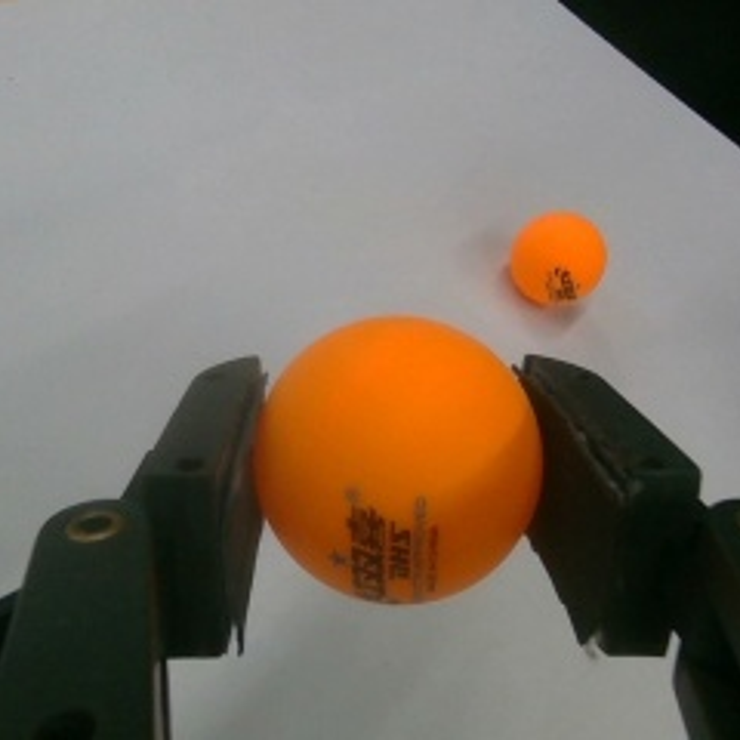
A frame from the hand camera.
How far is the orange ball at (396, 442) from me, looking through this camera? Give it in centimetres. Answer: 6.9 cm.
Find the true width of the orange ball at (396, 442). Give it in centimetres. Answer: 3.5 cm.
